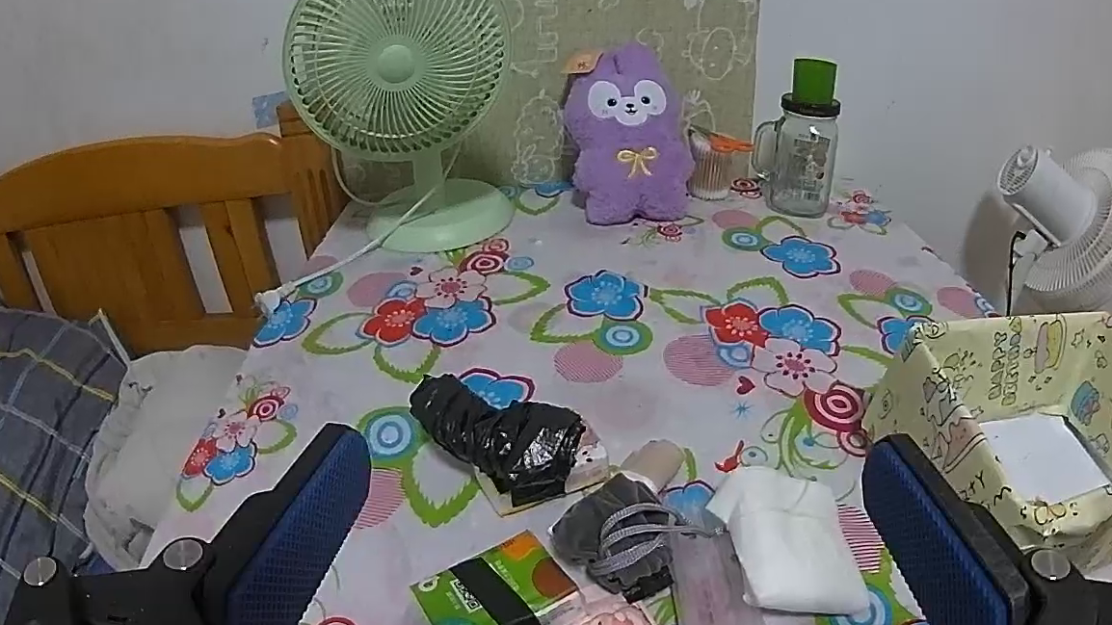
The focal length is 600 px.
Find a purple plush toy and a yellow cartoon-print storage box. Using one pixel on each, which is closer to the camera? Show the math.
Purple plush toy: pixel (620, 110), depth ≈ 66.3 cm
Yellow cartoon-print storage box: pixel (1086, 367), depth ≈ 33.9 cm
Compare the depths: 33.9 < 66.3
Closer: yellow cartoon-print storage box
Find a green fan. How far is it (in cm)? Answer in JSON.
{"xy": [395, 58], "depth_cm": 47.3}
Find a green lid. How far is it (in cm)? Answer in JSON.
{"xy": [812, 75], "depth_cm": 63.3}
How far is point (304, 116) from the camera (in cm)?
50.1
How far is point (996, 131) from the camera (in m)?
0.833
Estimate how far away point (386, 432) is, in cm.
37.9
